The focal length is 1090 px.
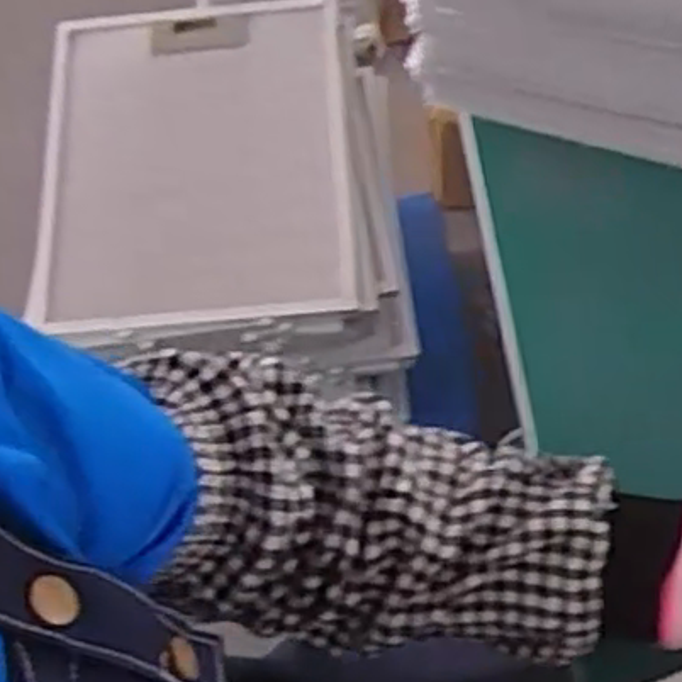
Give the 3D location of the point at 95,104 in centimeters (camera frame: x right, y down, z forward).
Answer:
(-22.8, -22.1, 104.6)

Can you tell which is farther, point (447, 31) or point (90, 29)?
point (90, 29)

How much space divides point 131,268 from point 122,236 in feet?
0.115

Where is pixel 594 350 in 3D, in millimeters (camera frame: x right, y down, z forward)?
(175, 6, 743)

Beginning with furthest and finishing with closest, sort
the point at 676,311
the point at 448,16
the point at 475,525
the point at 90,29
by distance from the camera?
the point at 90,29
the point at 676,311
the point at 448,16
the point at 475,525

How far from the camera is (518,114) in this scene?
2.246ft

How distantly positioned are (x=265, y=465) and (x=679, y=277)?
38.0cm

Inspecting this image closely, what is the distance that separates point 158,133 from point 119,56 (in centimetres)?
10.3

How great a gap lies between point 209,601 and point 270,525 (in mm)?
45

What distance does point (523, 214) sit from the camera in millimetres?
733

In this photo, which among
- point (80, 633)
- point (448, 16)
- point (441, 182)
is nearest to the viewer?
point (80, 633)

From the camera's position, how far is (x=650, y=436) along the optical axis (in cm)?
73.2

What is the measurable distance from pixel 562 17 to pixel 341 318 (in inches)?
13.91

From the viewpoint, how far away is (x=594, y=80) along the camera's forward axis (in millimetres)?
640

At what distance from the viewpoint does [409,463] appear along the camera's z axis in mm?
467

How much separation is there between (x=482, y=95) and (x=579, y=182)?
0.086 meters

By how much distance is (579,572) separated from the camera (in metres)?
0.447

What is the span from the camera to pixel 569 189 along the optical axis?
710 millimetres

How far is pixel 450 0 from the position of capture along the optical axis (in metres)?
0.641

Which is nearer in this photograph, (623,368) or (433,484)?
(433,484)

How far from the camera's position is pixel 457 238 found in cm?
168.2

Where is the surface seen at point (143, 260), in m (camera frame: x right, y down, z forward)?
(-0.169, -0.069, 0.953)

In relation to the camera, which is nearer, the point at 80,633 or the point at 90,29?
the point at 80,633
